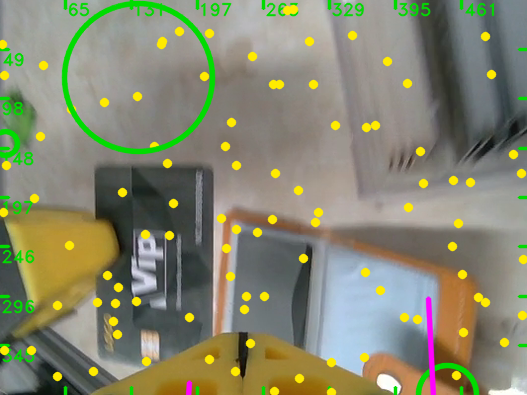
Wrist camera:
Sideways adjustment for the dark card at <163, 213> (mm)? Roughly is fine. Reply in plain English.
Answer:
32 millimetres left to line up with the dark card at <163, 213>.
